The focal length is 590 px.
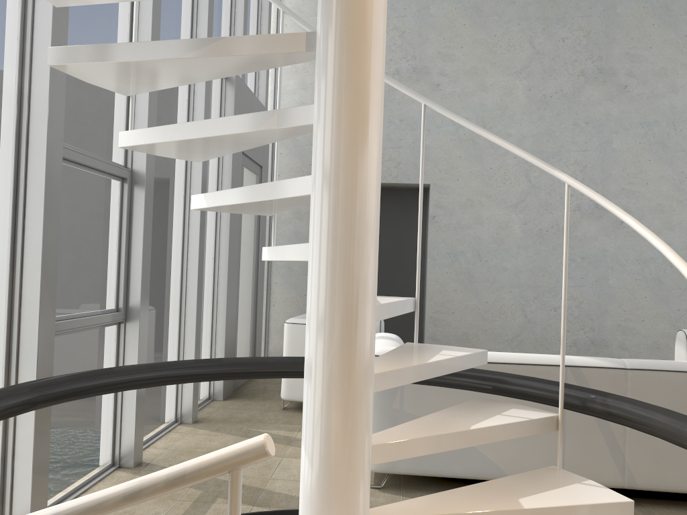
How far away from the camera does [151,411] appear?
3.71 metres

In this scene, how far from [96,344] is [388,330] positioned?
4478 millimetres

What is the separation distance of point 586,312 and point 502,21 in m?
3.37

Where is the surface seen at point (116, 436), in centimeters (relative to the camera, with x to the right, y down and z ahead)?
(-123, 97, 321)

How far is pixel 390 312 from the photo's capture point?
224cm

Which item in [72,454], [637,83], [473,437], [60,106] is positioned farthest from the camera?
[637,83]

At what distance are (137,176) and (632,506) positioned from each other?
2.74 meters

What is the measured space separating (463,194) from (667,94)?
2441mm

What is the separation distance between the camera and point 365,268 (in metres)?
1.63

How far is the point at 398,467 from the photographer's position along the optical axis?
2.99 meters

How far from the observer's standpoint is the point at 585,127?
6.58m

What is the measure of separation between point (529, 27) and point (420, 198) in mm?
4965

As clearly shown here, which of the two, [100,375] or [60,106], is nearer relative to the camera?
[100,375]

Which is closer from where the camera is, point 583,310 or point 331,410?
point 331,410

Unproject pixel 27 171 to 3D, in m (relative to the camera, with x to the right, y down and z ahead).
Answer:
(-1.24, -0.34, 2.33)

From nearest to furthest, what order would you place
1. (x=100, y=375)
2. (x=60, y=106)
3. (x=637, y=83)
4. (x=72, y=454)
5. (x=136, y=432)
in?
(x=100, y=375) → (x=60, y=106) → (x=72, y=454) → (x=136, y=432) → (x=637, y=83)

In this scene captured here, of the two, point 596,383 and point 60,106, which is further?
point 596,383

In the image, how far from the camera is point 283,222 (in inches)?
270

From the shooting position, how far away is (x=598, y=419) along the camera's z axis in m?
2.92

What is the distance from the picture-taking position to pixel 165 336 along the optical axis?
12.8 ft

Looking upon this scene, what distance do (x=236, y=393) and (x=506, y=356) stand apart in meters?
2.85

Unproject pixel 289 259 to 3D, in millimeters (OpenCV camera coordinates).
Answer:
(-197, 6, 2169)

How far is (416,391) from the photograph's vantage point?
9.84 feet
